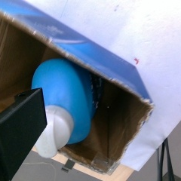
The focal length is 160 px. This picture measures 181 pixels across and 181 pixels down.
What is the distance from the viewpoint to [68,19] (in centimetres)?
28.3

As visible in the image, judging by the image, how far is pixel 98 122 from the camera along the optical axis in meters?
0.255

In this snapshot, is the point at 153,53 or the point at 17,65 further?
the point at 153,53

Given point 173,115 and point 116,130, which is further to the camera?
point 173,115

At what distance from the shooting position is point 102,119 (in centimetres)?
26.9

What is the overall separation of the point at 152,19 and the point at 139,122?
195mm

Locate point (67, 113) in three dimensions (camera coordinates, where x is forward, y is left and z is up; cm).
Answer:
(13.4, 1.8, -1.8)

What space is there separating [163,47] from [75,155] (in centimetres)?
22.8

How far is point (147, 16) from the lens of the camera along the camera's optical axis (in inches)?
10.39

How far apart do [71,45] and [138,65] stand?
16.9cm

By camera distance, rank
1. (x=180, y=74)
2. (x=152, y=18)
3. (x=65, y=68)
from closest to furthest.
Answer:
(x=65, y=68), (x=152, y=18), (x=180, y=74)

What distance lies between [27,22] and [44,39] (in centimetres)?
2.4

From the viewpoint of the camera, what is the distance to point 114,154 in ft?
0.591

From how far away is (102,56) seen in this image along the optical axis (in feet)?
0.671

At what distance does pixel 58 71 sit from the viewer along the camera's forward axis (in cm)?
14.7

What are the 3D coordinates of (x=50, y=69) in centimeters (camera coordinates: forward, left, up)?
(15.0, 3.5, 1.8)

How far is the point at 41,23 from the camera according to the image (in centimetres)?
18.1

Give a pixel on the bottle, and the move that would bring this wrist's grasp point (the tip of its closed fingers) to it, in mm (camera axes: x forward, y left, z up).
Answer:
[62, 102], offset (29, 45, -8)
